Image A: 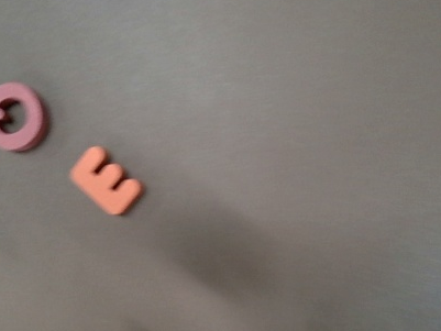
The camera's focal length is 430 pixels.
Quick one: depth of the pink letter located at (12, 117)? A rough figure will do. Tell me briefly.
22 cm from the camera.
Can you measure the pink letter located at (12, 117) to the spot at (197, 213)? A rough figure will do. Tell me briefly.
11 cm
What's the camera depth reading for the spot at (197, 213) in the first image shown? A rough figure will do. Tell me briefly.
Roughly 20 cm from the viewpoint.
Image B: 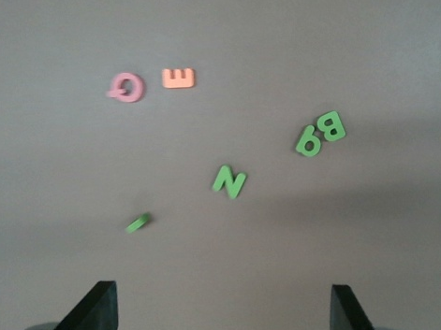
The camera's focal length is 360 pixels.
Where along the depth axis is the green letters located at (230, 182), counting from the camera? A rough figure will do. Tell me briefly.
Around 41 cm.
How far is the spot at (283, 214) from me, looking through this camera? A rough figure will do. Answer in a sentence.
The camera is 42 cm from the spot at (283, 214).
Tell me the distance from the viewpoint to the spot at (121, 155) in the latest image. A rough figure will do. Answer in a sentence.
It's about 43 cm away.
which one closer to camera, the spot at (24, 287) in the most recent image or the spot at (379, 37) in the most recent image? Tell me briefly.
Closer: the spot at (379, 37) in the most recent image
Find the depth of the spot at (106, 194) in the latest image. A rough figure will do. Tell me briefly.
Maybe 44 cm.
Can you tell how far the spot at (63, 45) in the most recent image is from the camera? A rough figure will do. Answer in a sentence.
The camera is 41 cm from the spot at (63, 45) in the most recent image.
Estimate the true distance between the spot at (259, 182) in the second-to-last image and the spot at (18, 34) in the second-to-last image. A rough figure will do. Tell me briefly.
Around 14 cm, point to point.
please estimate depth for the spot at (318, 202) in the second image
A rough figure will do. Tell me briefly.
Somewhere near 41 cm.
